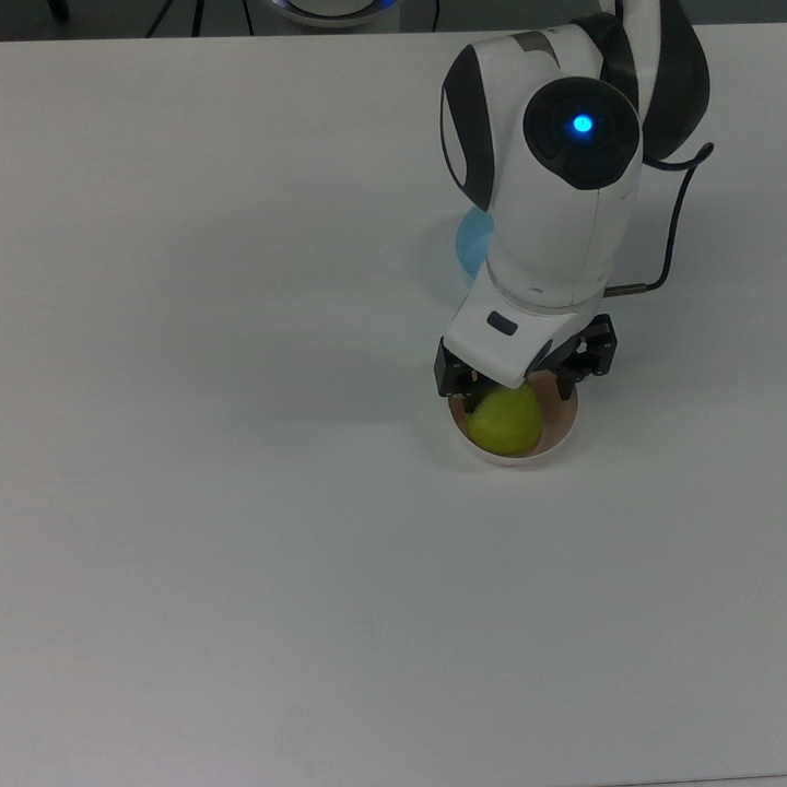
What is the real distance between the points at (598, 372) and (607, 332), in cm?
5.2
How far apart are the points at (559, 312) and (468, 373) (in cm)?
17.7
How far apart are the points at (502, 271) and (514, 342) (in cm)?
4.9
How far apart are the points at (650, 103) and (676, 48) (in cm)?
3.8
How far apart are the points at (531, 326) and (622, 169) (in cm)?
13.9
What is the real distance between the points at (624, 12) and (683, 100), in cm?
7.2
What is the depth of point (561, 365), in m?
0.796
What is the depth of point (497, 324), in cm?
67.0
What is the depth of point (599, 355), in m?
0.802
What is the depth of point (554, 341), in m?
0.677
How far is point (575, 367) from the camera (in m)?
0.820
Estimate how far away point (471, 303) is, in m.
0.677
